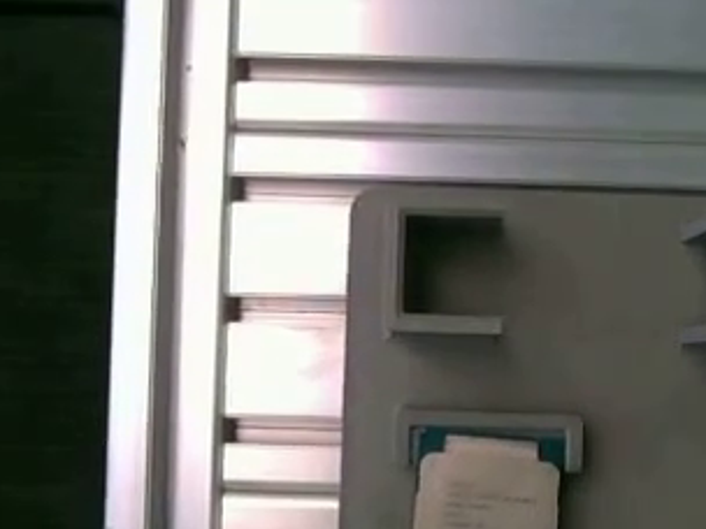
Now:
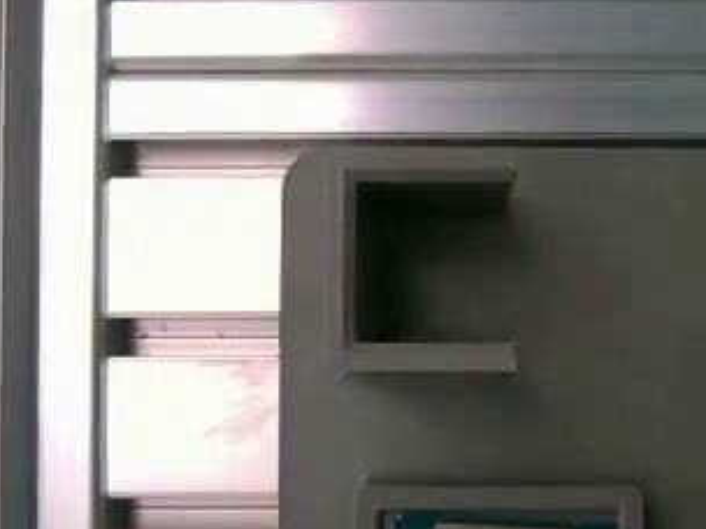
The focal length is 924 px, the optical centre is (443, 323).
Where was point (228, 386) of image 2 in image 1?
[309, 344]
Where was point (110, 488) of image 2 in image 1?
[227, 411]
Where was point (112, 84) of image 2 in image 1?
[236, 138]
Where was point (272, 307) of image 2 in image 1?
[340, 292]
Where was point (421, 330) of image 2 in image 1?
[440, 310]
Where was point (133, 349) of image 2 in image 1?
[241, 318]
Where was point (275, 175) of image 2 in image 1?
[344, 202]
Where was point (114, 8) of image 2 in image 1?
[238, 86]
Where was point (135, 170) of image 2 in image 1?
[247, 196]
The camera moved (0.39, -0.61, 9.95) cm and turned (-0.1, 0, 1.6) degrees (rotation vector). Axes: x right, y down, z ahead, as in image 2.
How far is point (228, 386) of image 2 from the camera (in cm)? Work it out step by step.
Same point in image 1: (309, 344)
Lens distortion: small
Corrected for the turn = (309, 344) rotated by (0.1, 0, -1.6) degrees = (310, 346)
Parallax in x = 310 - 228 = 82 px
Pixels from centre = 310 - 443 = -133 px
Depth = (focal length * move right - pixels from centre * move ahead) / parallax = (924 * 0.39 - (-133) * 9.95) / 82 = (360.36 - (-1323.35)) / 82 = 1683.71 / 82 = 20.5 cm
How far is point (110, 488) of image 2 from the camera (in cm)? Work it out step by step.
Same point in image 1: (227, 411)
Lens distortion: small
Corrected for the turn = (227, 411) rotated by (0.1, 0, -1.6) degrees = (230, 415)
Parallax in x = 230 - 110 = 120 px
Pixels from centre = 230 - 443 = -213 px
Depth = (focal length * move right - pixels from centre * move ahead) / parallax = (924 * 0.39 - (-213) * 9.95) / 120 = (360.36 - (-2119.35)) / 120 = 2479.71 / 120 = 20.7 cm
